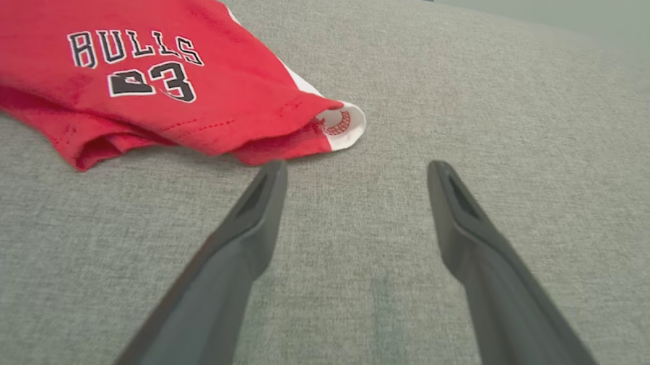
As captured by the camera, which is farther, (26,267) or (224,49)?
(224,49)

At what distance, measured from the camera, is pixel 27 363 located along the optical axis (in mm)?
106

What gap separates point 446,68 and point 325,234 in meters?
0.157

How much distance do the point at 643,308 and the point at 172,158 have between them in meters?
0.213

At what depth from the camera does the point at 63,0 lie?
0.164m

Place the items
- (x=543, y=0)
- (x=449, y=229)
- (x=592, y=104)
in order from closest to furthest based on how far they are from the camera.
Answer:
(x=449, y=229), (x=592, y=104), (x=543, y=0)

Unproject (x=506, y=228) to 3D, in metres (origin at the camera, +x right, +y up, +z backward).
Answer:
(0.082, -0.021, -0.157)

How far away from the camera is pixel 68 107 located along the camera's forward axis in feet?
0.474

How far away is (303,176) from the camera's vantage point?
0.517ft

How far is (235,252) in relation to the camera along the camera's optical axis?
8.0 cm

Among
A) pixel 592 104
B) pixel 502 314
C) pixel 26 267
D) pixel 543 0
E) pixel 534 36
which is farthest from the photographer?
pixel 543 0

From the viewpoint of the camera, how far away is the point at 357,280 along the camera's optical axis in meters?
0.134

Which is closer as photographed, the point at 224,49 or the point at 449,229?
the point at 449,229

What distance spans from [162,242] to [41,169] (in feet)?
0.197

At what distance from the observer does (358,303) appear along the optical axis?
5.10 inches

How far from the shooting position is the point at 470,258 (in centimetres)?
8.2

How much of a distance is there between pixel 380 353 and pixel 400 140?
101 millimetres

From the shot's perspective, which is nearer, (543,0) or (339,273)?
(339,273)

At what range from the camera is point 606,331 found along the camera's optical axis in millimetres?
136

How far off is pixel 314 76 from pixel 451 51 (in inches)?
4.56

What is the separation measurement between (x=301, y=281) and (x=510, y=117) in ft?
0.533

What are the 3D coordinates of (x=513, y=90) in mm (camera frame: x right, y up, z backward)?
(129, 63, -229)

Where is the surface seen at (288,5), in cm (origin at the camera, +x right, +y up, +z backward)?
(-2.7, 13.4, -25.9)
